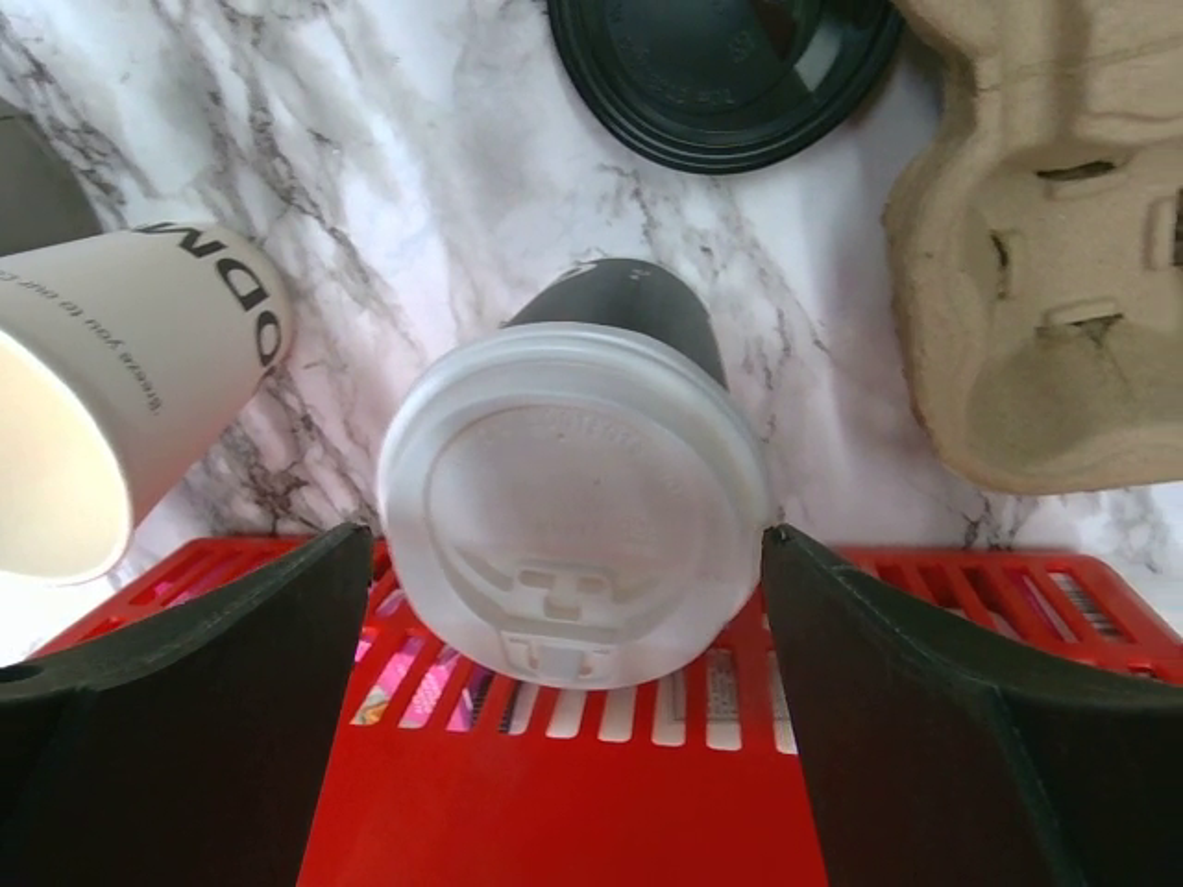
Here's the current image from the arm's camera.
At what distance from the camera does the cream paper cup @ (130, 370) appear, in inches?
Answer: 7.3 in
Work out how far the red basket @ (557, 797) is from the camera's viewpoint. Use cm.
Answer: 18.3 cm
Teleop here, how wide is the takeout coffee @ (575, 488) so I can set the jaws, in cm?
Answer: 8.3 cm
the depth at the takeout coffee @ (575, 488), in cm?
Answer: 14.6 cm
